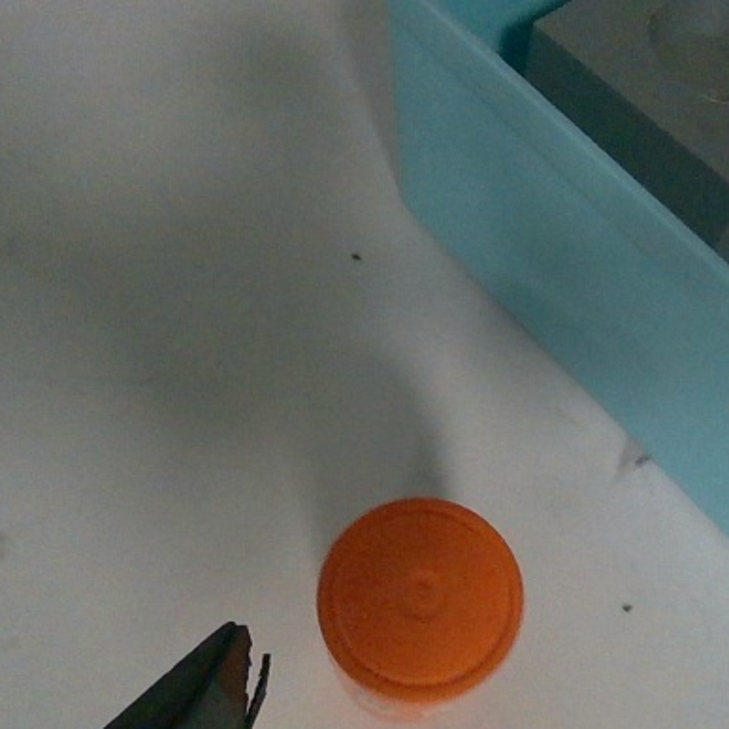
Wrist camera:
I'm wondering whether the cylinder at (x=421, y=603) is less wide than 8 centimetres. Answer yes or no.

Yes

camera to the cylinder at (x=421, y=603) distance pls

Around 16.3 centimetres

